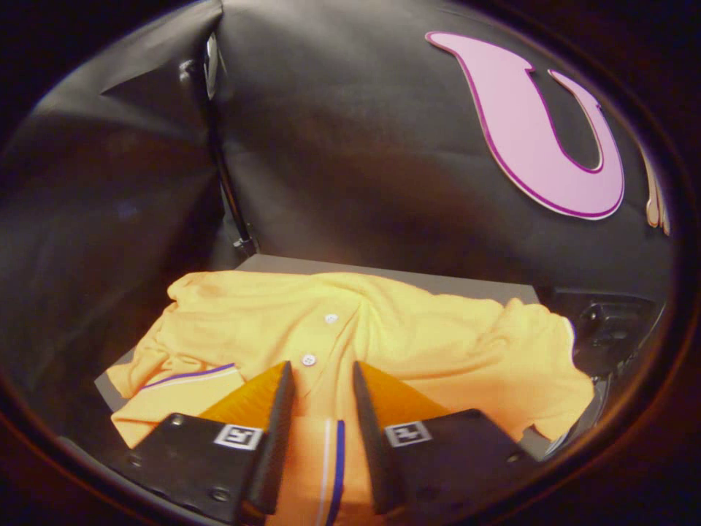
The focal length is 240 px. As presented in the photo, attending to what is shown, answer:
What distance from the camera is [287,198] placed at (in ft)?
0.993

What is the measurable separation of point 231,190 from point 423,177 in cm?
26.6

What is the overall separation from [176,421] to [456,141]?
1.072ft

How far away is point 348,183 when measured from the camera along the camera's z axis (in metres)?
0.272

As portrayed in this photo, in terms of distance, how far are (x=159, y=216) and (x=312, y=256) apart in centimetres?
22.8

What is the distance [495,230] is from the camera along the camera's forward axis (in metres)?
0.247

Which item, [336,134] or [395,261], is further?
[395,261]

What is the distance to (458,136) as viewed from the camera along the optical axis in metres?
0.209

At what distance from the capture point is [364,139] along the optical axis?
0.780 ft

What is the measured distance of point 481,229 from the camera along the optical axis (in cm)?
25.2

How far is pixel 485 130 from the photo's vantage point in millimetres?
194

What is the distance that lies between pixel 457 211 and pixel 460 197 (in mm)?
19

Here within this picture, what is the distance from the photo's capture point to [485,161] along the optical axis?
8.41 inches

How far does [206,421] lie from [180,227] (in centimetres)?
29.8

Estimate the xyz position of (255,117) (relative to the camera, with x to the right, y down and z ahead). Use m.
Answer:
(-0.118, -0.224, 0.242)

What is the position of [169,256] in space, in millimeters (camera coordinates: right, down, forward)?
(-239, -14, 252)

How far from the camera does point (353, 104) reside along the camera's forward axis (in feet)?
0.709

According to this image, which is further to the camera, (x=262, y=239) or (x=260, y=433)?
(x=262, y=239)

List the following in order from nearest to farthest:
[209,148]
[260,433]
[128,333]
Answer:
[260,433]
[128,333]
[209,148]

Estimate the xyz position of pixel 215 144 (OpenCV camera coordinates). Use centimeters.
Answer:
(-19.1, -20.3, 26.8)

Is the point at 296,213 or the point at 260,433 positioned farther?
the point at 296,213

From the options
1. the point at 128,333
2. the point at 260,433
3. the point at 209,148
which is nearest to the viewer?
the point at 260,433

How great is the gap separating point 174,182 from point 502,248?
0.431 metres
